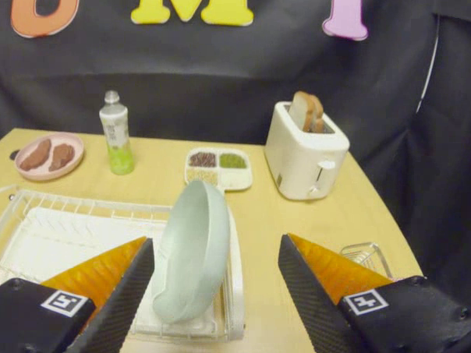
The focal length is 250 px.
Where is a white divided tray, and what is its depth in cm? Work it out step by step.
Position in the image: (218, 167)
Edges: (185, 166), (252, 171)
Size in pixels = sqrt((252 - 185)^2 + (171 - 166)^2) = 67 px
True size ≈ 15.9 cm
Distance from the camera = focal length * true size / size in pixels = 250 * 15.9 / 67 = 59.3 cm
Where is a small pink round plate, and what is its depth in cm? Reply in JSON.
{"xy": [49, 156], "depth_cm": 55.6}
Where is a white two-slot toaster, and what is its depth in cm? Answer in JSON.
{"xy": [304, 150], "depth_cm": 45.3}
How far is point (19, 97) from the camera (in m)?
0.67
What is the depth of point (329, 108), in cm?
76.9
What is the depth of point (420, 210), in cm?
64.5
